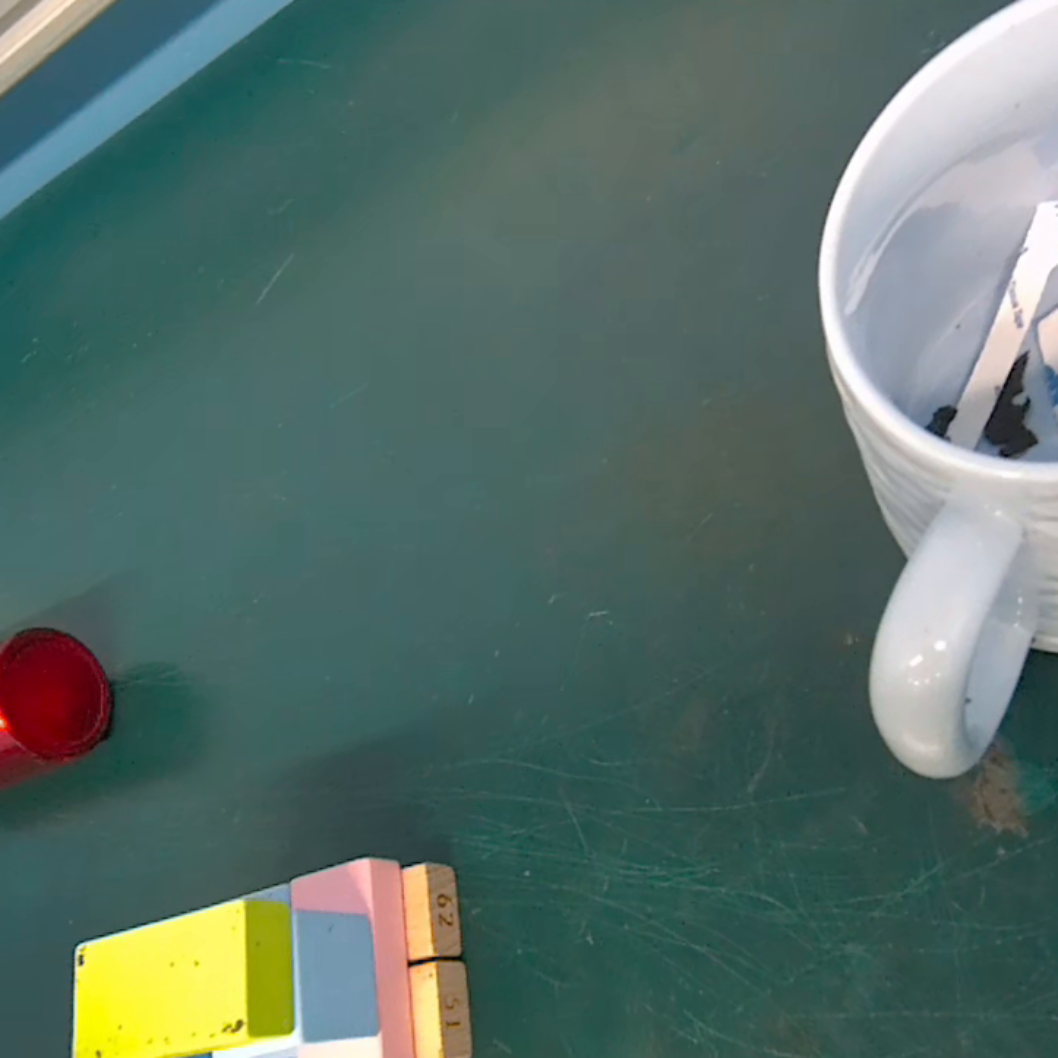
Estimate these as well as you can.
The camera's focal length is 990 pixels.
Input: Determine the physical width of the yellow-green block at [180, 984]. [cm] Format: JSON
Output: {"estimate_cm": 3.1}
Input: camera to the yellow-green block at [180, 984] distance pls
[cm] Format: JSON
Output: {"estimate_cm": 23.4}
